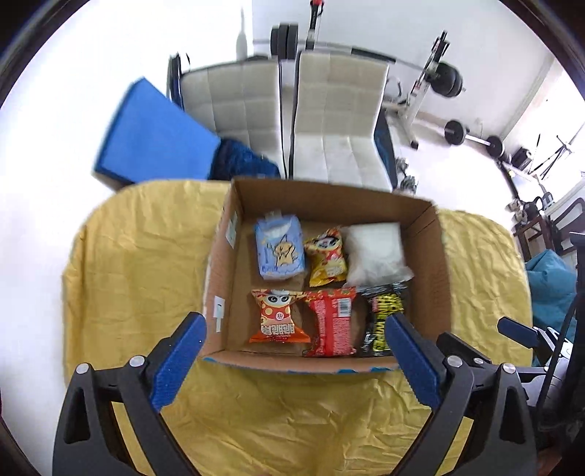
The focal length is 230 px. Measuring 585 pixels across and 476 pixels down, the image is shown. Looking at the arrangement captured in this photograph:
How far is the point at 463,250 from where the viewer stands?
40.1 cm

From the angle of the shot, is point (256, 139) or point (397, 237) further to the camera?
point (256, 139)

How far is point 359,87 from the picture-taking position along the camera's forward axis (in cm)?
72.5

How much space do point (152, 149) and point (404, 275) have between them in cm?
64.4

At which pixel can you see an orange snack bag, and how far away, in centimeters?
(278, 318), 28.3 centimeters

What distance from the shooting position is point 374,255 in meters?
0.320

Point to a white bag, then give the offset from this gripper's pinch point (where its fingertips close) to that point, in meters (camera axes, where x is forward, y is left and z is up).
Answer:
(376, 253), offset (0.190, -0.121, 0.024)

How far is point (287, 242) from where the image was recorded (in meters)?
0.336

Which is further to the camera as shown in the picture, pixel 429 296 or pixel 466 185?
pixel 466 185

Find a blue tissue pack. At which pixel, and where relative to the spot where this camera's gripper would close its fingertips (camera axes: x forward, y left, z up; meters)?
(279, 253), offset (0.204, 0.026, 0.024)

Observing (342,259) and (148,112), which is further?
(148,112)

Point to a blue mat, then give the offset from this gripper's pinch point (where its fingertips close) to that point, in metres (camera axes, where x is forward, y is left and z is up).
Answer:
(149, 136), offset (0.305, 0.384, 0.320)

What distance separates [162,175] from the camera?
50.6cm

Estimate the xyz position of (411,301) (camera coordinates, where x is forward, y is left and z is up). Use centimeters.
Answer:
(34.9, -20.4, -9.9)

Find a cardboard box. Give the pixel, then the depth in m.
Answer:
[428, 264], 0.318 m

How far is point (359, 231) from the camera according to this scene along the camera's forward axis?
1.113 feet

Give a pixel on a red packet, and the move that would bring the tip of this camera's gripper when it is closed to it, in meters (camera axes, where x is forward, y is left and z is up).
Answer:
(332, 322), offset (0.170, -0.052, -0.075)

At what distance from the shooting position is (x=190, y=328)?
0.093m

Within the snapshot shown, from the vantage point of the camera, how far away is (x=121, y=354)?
0.270 meters

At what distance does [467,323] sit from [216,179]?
0.836 meters

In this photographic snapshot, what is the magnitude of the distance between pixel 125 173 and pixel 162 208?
0.157 meters

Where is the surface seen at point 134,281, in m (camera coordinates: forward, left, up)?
(0.325, 0.298, -0.066)

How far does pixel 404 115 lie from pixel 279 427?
2.249 meters
